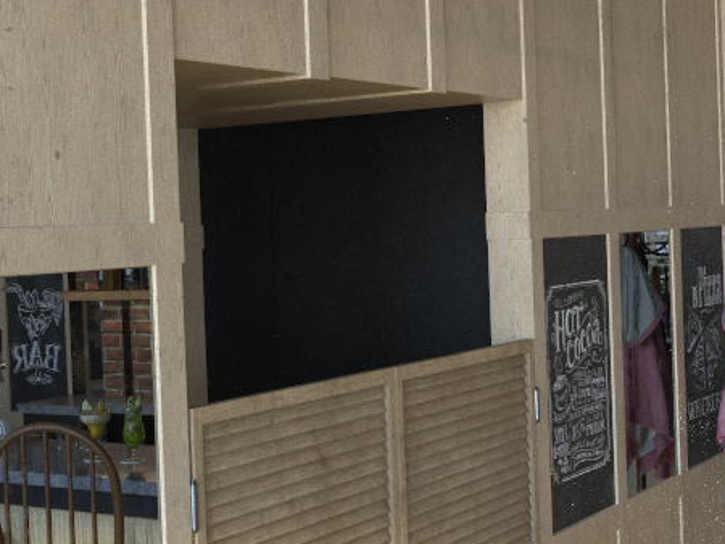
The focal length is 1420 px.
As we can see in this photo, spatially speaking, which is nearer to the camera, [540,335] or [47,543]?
[47,543]

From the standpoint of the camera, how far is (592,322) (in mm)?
3959

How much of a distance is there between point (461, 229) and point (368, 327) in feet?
1.69

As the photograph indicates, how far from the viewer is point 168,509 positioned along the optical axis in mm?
2388

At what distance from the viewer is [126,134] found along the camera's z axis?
2320 mm

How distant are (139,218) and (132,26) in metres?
0.32

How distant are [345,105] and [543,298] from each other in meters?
0.71

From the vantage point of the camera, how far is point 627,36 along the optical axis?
13.8ft

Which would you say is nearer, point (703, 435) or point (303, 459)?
point (303, 459)

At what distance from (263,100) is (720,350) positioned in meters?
2.25

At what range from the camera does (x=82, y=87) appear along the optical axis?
7.32ft

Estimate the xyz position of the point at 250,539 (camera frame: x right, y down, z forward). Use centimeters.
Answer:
(-20, 49, 260)

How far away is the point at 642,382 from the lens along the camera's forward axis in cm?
427

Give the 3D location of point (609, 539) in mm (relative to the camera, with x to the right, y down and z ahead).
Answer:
(695, 754, 4044)

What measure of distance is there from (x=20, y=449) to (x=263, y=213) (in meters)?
3.15

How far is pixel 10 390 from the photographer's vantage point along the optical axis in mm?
2092

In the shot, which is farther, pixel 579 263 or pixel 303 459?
pixel 579 263

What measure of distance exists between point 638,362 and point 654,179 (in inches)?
22.6

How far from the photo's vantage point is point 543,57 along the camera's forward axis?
3716mm

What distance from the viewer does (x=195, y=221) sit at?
415cm

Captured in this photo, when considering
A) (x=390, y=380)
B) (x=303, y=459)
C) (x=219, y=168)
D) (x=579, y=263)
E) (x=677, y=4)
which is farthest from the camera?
(x=219, y=168)

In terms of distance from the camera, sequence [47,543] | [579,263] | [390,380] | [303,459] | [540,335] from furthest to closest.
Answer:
[579,263] → [540,335] → [390,380] → [303,459] → [47,543]

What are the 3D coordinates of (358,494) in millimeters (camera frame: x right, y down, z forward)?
(-8, 458, 2927)
